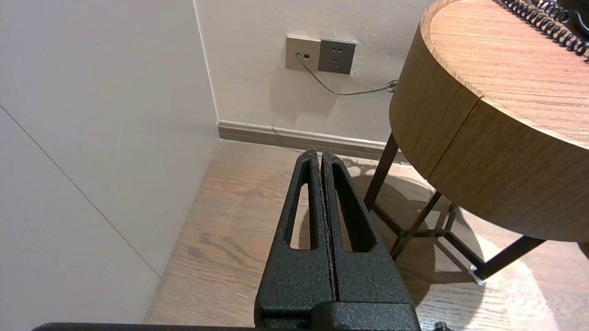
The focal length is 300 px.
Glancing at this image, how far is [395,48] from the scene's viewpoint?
0.707 meters

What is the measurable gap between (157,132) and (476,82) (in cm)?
57.5

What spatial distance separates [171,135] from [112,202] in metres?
0.218

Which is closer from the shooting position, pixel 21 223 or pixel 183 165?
pixel 21 223

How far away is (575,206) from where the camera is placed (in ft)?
1.096

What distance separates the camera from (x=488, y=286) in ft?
2.434

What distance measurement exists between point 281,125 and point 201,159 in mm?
268

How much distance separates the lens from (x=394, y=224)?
78.6 cm

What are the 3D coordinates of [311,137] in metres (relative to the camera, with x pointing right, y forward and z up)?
(0.056, 0.959, 0.099)

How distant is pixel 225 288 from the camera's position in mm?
700

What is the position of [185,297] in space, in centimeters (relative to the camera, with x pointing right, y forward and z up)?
(-25.1, 68.2, -29.8)

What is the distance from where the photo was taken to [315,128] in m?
0.936

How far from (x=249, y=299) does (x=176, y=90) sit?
1.675 feet

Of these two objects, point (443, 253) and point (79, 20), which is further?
point (443, 253)

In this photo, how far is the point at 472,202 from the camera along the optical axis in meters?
0.398

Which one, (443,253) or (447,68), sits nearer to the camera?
(447,68)

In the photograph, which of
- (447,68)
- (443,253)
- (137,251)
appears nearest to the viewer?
(447,68)

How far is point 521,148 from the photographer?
31.4 centimetres

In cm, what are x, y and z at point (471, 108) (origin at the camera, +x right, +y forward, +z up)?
(20.0, 33.2, 6.8)

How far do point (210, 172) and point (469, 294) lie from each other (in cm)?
77.8

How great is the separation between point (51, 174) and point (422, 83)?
1.654 ft

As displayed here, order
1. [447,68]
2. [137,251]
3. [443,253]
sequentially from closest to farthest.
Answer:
[447,68] → [137,251] → [443,253]

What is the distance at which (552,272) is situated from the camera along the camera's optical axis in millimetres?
770
